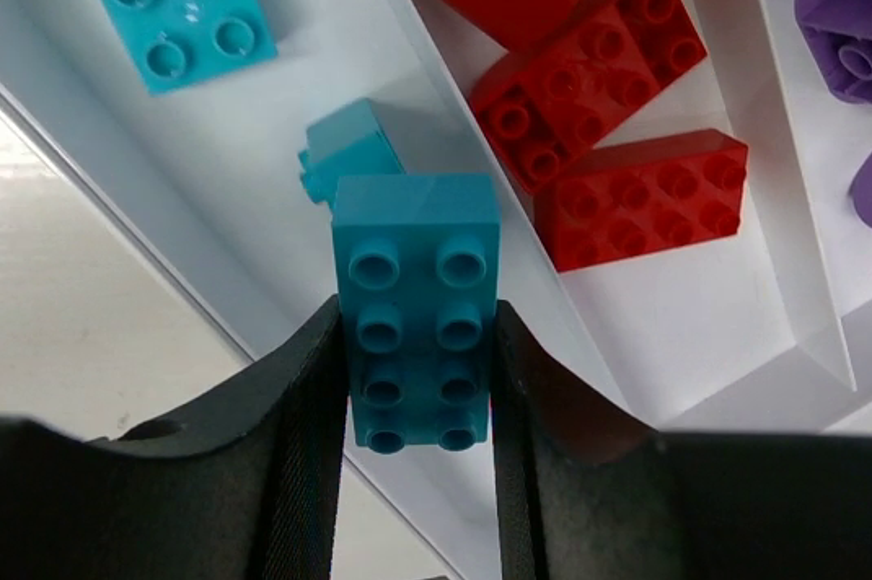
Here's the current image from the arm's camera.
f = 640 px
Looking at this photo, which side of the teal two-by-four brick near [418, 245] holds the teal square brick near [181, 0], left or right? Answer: left
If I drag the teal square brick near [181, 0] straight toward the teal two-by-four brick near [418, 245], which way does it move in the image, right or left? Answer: right
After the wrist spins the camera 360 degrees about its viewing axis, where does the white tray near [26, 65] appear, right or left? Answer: left
